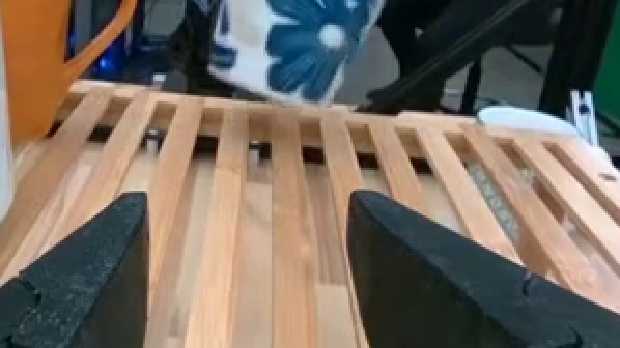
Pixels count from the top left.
| Euclidean the surface at <57, 143>–the surface at <361, 21> | 0.166 metres |
| the surface at <390, 218>/the surface at <86, 139> farther from lens | The surface at <86, 139> |
| the surface at <216, 247> ↔ the surface at <345, 199> distance | 0.080 metres |
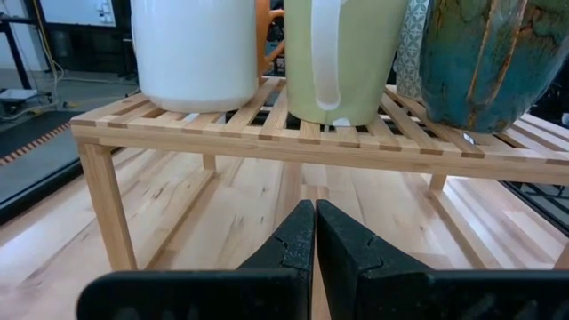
| Euclidean the surface at <463, 187>–the surface at <275, 240> | 0.570 metres |
| the surface at <463, 187>/the surface at <445, 51> farther from lens | The surface at <463, 187> |
| the surface at <462, 168> ↔ the surface at <516, 75> distance | 0.071 metres |
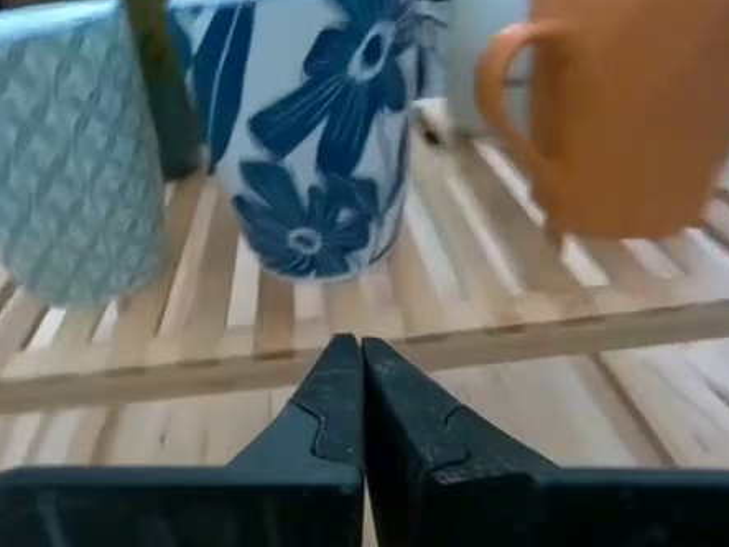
| Euclidean the surface at <427, 336>–the surface at <621, 325> | 0.070 metres |
| the surface at <491, 157>/the surface at <461, 272> farther from lens | The surface at <491, 157> |
| the surface at <88, 182> ↔ the surface at <491, 157> distance | 0.221 metres |
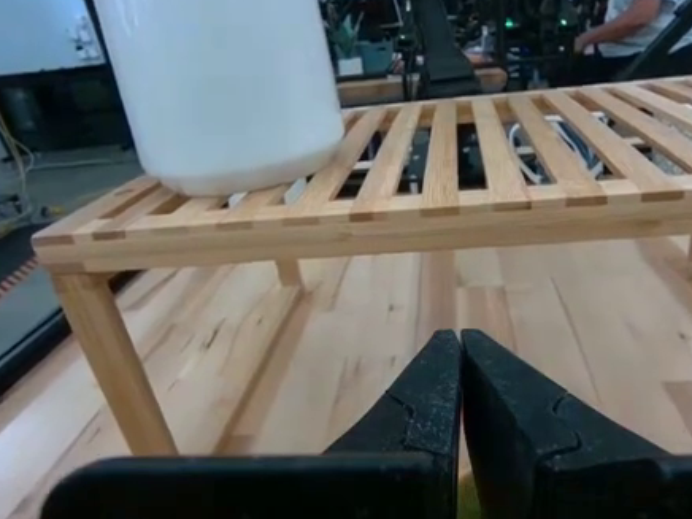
| Euclidean the surface at <388, 167>–the surface at <653, 302> | 0.311 metres |
| the surface at <75, 61>/the surface at <522, 103> farther from lens | The surface at <75, 61> |
| the surface at <257, 365> ↔ the surface at <522, 103> distance | 0.291 metres |
